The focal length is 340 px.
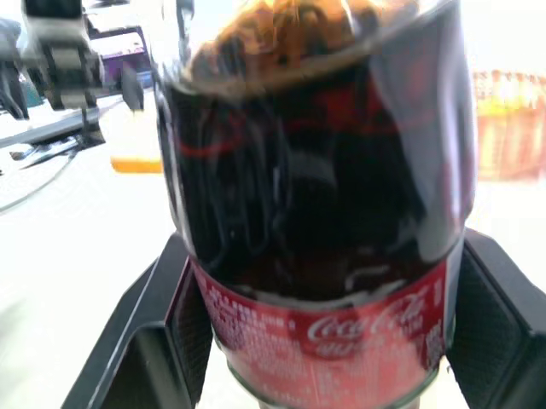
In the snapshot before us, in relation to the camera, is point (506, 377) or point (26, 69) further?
point (26, 69)

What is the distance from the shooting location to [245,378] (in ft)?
0.215

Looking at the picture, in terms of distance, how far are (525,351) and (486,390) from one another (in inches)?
0.44

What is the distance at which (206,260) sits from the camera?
0.058 meters

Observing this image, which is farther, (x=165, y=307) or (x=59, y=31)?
(x=59, y=31)

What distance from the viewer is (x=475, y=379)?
0.063 m

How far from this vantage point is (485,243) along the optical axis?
6.8 centimetres

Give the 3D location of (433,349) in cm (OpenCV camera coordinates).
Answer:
(3.0, 2.7, 6.2)

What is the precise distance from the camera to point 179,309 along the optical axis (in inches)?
2.39

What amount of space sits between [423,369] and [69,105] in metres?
0.313

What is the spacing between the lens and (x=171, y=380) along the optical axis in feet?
0.202

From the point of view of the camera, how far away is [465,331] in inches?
2.61

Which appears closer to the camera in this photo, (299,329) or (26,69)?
(299,329)

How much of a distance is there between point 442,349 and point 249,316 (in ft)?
0.125

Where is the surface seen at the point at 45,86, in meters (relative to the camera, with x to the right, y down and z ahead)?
(-0.178, -0.093, 0.264)

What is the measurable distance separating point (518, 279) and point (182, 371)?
0.064 meters

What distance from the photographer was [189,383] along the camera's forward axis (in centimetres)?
6.4

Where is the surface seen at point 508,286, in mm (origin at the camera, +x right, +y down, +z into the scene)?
(43, 15, 60)

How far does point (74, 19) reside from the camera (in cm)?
25.8

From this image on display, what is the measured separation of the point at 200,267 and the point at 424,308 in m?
0.039
